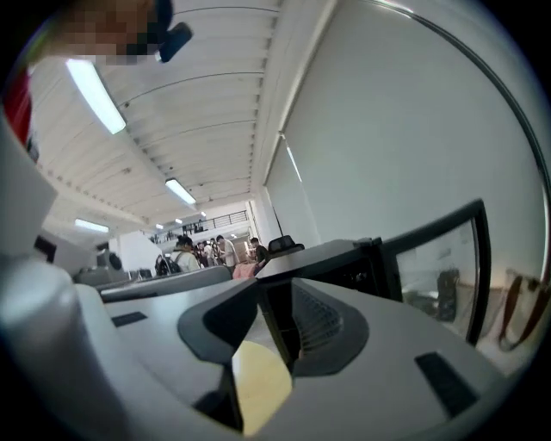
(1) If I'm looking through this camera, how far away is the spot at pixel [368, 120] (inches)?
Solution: around 23.3 in
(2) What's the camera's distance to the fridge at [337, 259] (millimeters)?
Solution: around 331 mm
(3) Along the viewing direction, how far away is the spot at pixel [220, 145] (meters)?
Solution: around 2.018 m
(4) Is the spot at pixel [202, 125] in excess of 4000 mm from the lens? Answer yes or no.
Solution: no
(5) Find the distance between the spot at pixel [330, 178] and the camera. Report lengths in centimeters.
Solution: around 110.8 cm
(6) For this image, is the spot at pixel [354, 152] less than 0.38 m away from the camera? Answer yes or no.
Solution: no
